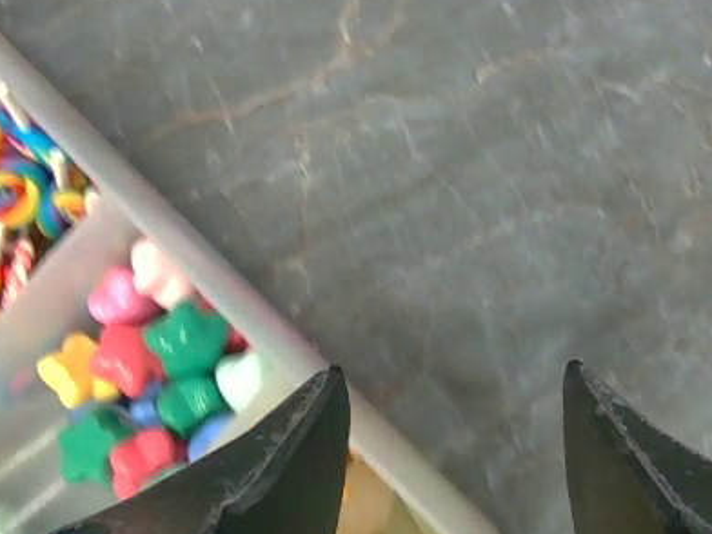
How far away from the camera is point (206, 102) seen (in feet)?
0.978

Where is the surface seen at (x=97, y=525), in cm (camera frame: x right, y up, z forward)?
(-2.5, -2.6, 8.1)

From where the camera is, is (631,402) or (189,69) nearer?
(631,402)

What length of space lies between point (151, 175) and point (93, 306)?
0.064 meters

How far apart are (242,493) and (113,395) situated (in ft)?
0.571

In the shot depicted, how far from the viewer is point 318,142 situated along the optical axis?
0.280m

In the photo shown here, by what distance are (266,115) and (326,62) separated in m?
0.028

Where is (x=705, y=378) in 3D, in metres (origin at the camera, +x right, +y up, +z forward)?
(0.104, -0.033, 0.221)

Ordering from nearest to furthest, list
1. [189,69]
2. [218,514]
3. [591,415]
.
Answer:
[218,514] < [591,415] < [189,69]

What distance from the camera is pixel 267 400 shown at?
0.704 ft

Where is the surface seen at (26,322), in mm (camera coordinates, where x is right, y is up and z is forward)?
(-96, -17, 246)

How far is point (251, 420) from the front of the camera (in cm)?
21.5

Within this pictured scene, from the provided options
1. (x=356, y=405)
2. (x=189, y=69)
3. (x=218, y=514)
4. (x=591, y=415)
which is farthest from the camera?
(x=189, y=69)

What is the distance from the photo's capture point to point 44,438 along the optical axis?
10.98 inches

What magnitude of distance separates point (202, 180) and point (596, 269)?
14.2 centimetres

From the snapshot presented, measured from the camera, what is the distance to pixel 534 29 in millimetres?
264

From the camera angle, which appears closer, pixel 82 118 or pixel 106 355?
pixel 106 355

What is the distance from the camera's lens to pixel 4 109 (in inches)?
10.36

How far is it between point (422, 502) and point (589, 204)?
0.110m

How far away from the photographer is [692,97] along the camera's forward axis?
0.242m

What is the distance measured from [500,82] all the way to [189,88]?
0.115 meters

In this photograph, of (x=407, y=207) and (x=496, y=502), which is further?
(x=407, y=207)

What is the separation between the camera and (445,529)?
0.188 metres
